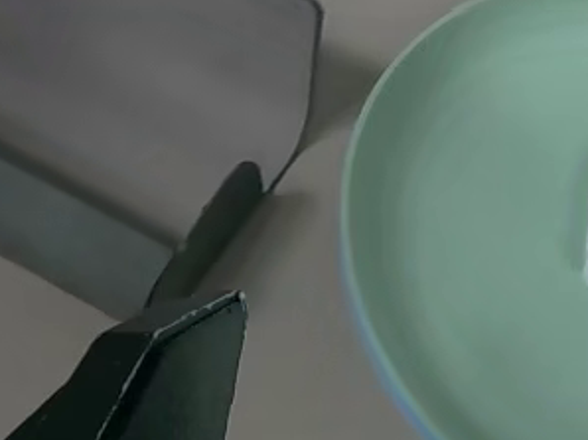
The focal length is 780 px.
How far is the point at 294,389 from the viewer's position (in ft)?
0.684

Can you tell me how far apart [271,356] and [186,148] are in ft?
0.239

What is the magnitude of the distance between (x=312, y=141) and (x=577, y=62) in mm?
95

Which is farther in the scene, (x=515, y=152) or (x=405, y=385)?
(x=515, y=152)

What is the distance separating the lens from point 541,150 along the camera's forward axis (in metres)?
0.243

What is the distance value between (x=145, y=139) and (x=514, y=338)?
0.127 m

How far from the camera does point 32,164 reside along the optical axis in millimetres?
244

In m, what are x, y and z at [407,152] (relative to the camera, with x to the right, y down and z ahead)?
(0.034, -0.020, 0.232)

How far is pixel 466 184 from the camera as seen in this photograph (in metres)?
0.235

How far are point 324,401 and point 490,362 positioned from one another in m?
0.046

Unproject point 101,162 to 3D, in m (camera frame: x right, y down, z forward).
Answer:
(-0.057, -0.017, 0.245)

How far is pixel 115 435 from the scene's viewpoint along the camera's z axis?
6.9 centimetres

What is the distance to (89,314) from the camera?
0.221m

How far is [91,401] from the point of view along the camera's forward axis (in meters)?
0.072

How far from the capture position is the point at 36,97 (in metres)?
0.256

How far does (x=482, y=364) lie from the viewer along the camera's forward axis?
206 millimetres

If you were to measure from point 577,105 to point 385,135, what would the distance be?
2.91 inches

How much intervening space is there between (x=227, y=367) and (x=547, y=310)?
0.469 feet

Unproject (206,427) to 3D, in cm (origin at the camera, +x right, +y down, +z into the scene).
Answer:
(-1.0, 2.4, 9.0)

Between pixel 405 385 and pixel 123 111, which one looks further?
pixel 123 111
